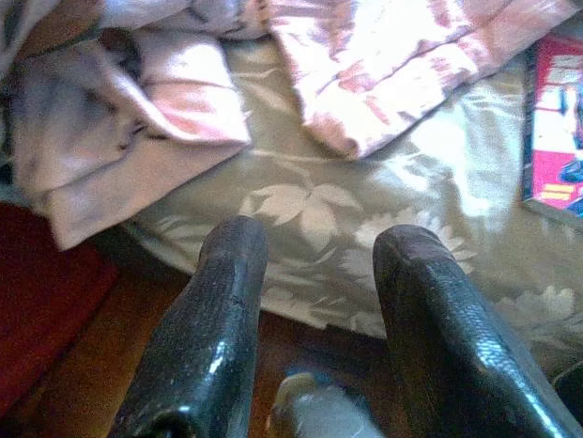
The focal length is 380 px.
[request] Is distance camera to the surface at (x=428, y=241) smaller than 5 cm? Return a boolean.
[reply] false
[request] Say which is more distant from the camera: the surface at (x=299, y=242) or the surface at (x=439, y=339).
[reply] the surface at (x=299, y=242)
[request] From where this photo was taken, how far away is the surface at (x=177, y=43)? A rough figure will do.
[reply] around 27 cm
